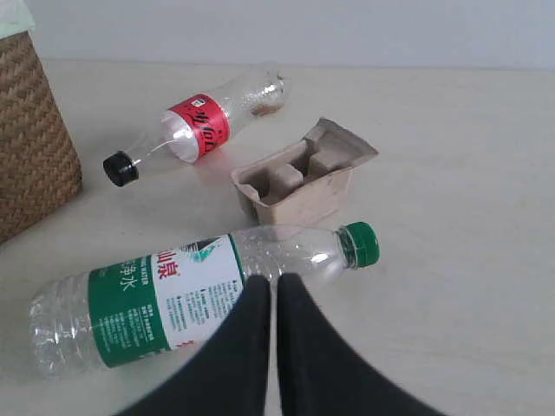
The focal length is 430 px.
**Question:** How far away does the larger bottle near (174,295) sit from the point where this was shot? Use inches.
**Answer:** approximately 10 inches

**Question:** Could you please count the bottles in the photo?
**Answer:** There are two bottles.

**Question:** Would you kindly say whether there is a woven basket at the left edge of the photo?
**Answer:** Yes, there is.

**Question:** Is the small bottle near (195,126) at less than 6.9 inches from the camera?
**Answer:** no

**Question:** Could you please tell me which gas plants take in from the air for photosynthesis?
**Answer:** Carbon dioxide

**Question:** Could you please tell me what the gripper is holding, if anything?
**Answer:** The gripper does not appear to be holding anything.

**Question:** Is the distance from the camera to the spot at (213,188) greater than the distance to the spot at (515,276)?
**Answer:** yes

